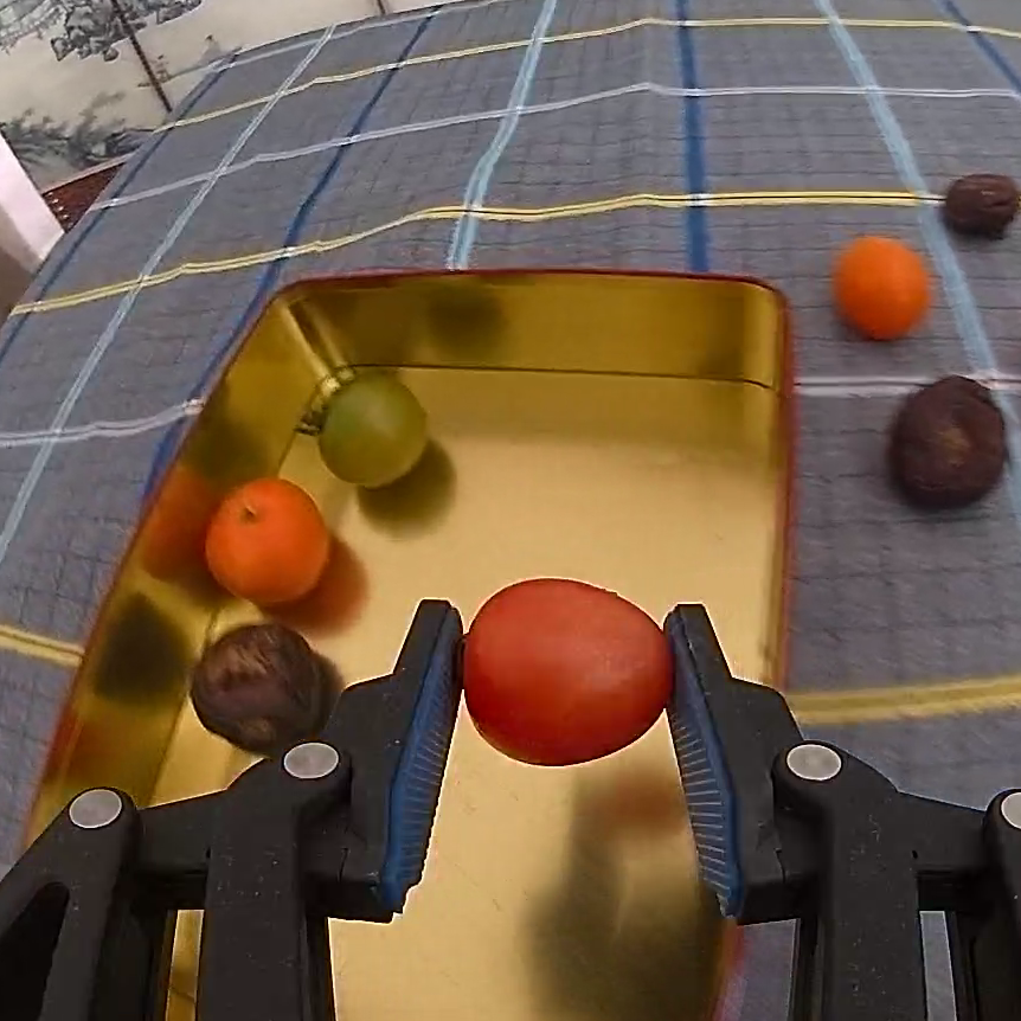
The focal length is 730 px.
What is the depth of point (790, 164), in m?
0.32
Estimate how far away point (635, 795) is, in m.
0.17
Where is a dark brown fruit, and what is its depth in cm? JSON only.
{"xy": [945, 435], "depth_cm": 19.0}
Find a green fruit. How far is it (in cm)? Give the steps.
Pixel: (373, 435)
Edge pixels: (332, 472), (412, 392)
Span in pixels = sqrt((412 - 332)**2 + (472 - 392)**2) = 113 px
Real span ~ 3.6 cm
Distance from the camera = focal length * real span / span in pixels = 730 * 3.6 / 113 = 23.3 cm
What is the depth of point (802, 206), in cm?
29.5
